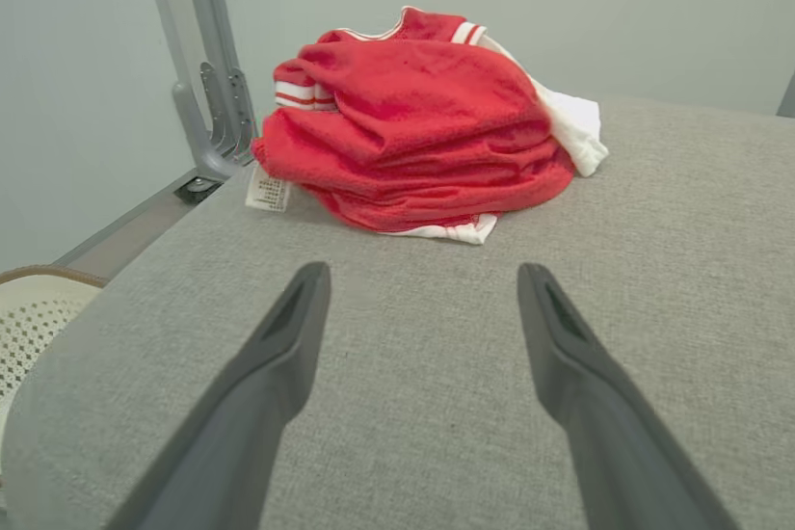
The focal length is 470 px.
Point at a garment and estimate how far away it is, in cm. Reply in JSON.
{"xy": [413, 131], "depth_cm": 25.9}
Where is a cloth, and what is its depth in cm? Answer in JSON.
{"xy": [781, 254], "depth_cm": 25.7}
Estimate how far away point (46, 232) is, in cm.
69.6
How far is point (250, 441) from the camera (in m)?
0.069
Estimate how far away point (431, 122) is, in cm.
26.8
